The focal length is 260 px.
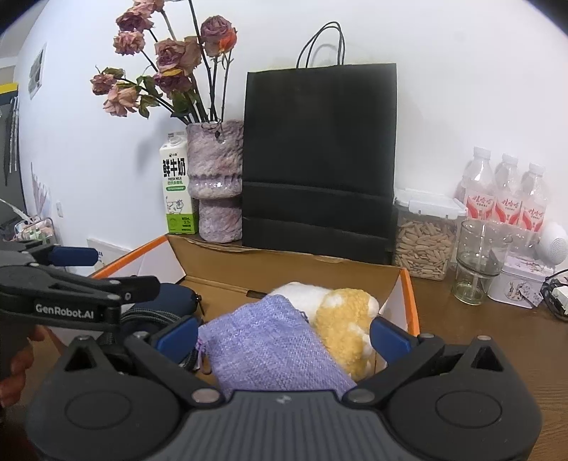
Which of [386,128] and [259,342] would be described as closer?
[259,342]

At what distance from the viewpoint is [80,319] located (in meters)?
0.102

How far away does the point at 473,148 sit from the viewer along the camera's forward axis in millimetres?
334

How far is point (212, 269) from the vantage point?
36.2 centimetres

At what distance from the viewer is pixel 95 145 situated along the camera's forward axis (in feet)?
2.485

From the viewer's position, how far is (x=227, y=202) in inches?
19.44

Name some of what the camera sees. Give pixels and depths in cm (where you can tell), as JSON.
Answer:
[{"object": "seed jar", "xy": [424, 241], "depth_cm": 36.2}, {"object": "plush toy", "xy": [341, 319], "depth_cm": 22.4}, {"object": "tin", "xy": [520, 280]}, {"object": "glass", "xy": [478, 259]}, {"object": "purple woven pouch", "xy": [270, 348], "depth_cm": 19.7}]

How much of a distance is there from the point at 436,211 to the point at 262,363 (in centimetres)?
31.1

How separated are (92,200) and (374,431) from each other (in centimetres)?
122.2

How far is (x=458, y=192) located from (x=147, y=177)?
79.9 cm

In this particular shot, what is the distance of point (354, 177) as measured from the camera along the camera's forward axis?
1.209 ft

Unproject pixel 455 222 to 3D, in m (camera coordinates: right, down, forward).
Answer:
(0.256, -0.051, 0.334)

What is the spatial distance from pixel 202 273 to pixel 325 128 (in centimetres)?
28.2

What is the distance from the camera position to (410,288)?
234 mm

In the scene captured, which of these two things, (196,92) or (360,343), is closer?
(360,343)

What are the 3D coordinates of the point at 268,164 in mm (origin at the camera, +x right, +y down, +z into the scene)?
(-27, -151, 419)

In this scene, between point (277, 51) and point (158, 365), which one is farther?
point (277, 51)

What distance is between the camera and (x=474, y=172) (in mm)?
342
